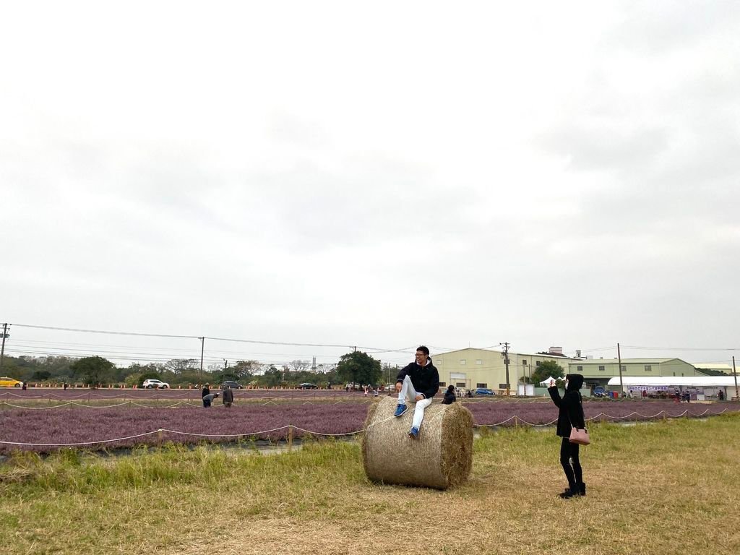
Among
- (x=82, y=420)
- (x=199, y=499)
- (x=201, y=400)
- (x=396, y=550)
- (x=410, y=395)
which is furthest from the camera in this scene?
(x=201, y=400)

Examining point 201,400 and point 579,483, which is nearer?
point 579,483

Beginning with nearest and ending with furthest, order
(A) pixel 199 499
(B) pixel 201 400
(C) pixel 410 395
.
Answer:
(A) pixel 199 499 → (C) pixel 410 395 → (B) pixel 201 400

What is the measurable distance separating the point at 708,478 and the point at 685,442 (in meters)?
7.13

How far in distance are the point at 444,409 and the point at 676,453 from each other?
7557mm

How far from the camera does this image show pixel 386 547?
576cm

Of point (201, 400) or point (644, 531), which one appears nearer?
point (644, 531)

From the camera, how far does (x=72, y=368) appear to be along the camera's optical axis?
225ft

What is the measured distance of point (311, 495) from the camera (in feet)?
26.4

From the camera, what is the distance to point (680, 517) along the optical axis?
7.08 metres

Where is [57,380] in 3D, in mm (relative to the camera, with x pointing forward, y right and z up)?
(77000, -41807, -13775)

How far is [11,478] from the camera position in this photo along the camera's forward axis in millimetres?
8305

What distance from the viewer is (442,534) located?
629cm

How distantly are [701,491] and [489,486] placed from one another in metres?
3.15

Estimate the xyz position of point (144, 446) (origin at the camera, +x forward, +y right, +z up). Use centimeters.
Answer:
(1209, -474, -354)

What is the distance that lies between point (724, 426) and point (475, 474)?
1864cm

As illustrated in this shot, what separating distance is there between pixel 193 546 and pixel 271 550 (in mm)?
804

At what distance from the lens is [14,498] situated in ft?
25.1

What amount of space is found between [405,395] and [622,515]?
11.7 ft

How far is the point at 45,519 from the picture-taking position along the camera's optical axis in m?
6.57

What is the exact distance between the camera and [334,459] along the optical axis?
11078 millimetres

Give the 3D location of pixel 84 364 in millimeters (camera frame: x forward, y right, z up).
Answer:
(68000, -33677, -10287)

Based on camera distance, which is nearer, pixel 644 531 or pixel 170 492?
pixel 644 531
